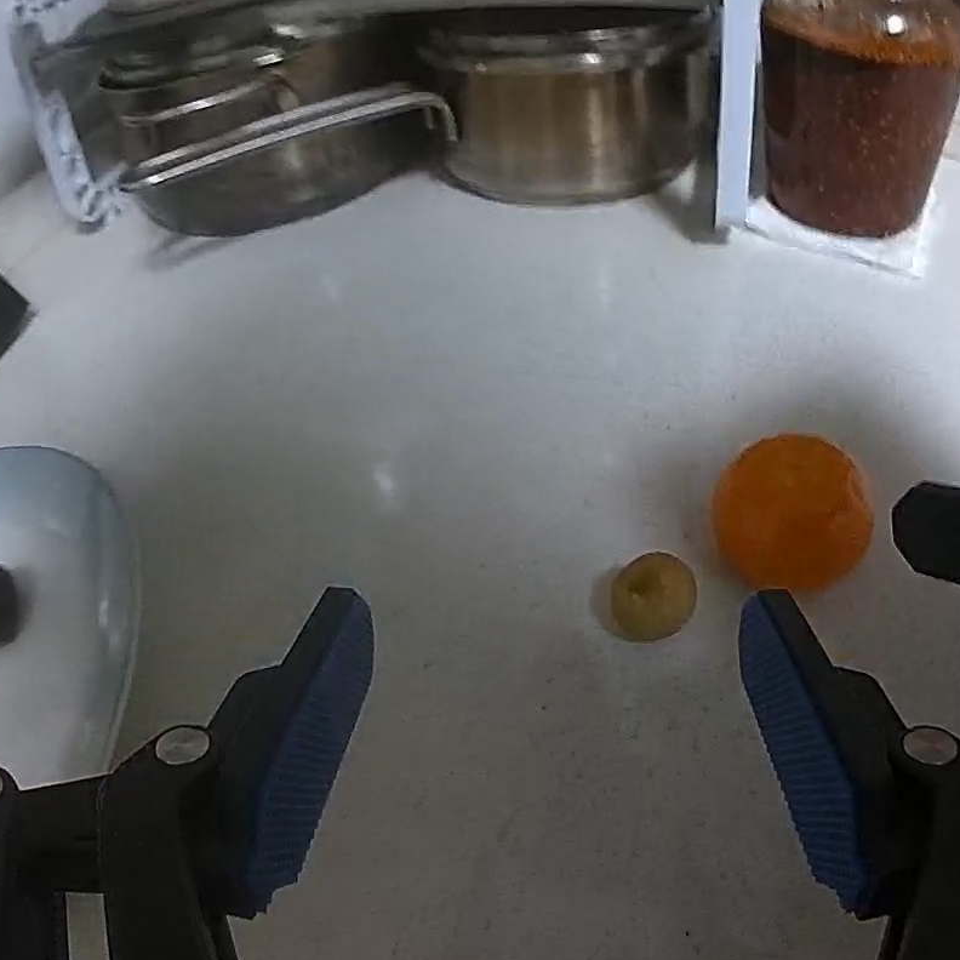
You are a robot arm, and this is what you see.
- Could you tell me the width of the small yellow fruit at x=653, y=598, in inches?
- 0.9 in.
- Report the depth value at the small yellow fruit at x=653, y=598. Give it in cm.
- 18.8 cm.
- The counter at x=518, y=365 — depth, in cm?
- 28.8 cm.
